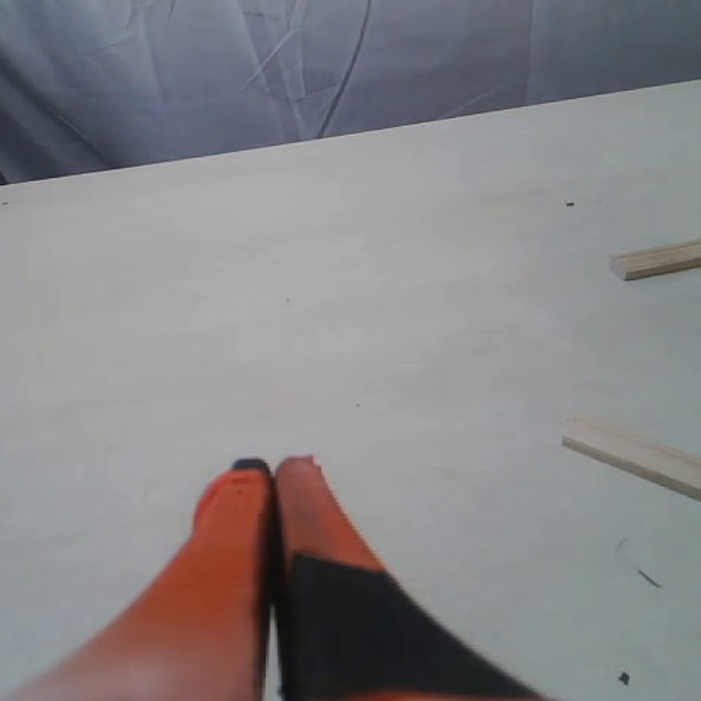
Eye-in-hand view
the smooth pale wooden strip located at <690, 475> lateral offset ... 7.2 in to the right.
